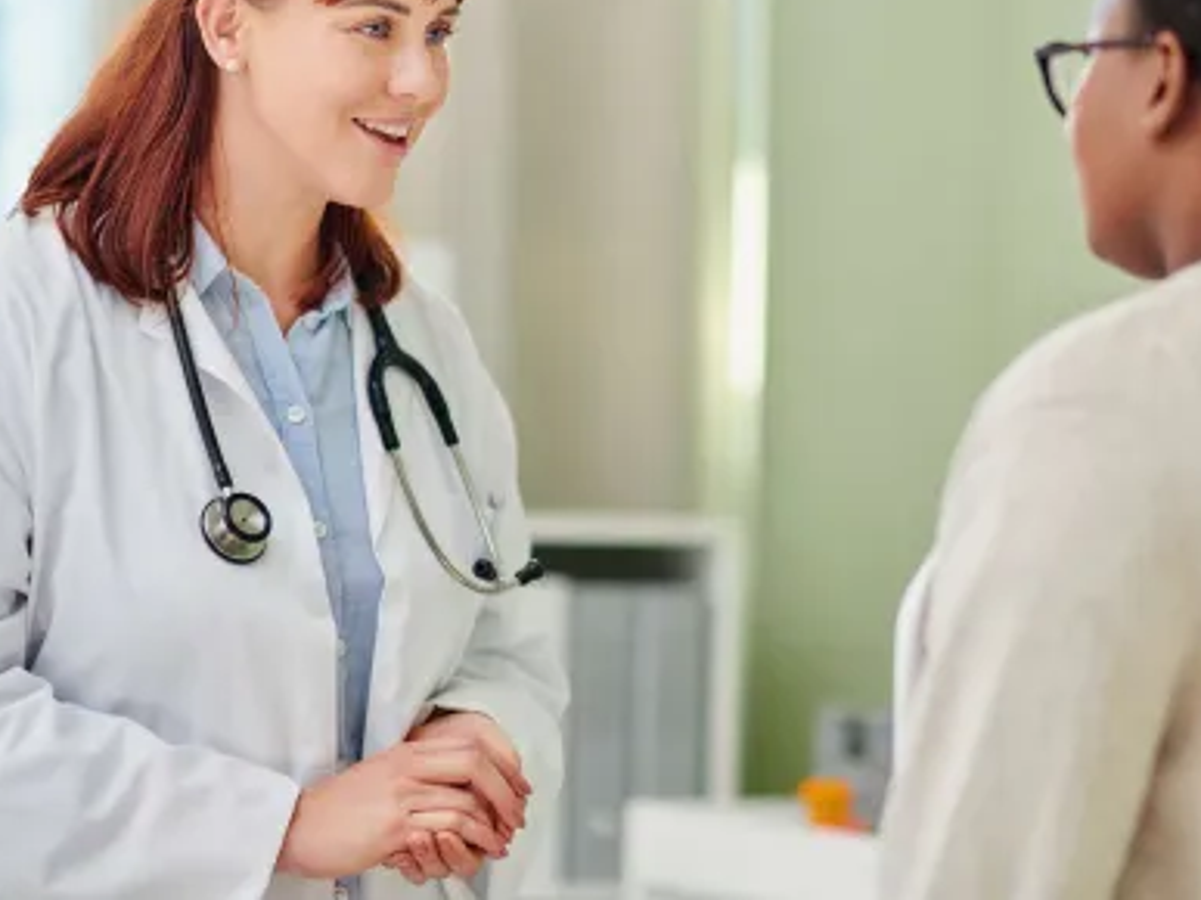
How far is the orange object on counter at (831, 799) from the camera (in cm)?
355.2
